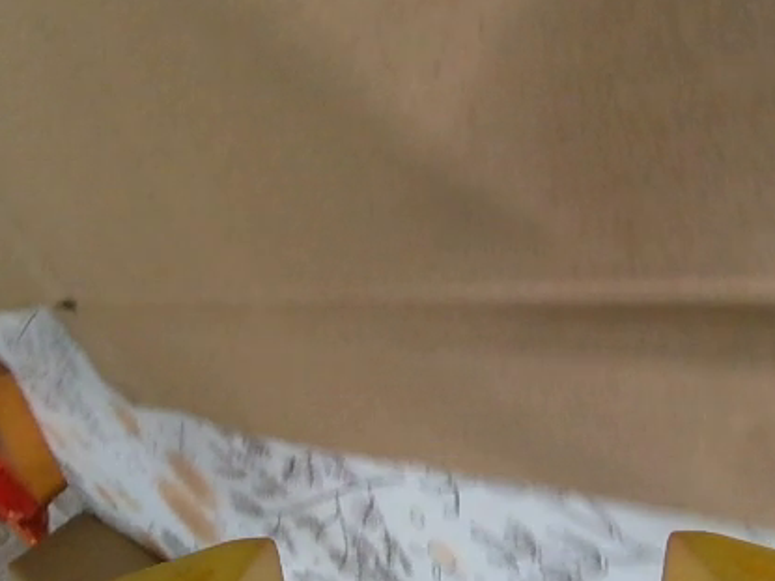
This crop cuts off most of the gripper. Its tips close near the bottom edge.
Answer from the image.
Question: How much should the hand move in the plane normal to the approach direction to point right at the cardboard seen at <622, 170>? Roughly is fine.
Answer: 19 millimetres right, then 47 millimetres up.

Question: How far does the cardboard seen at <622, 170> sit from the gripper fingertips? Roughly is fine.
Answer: 54 millimetres.

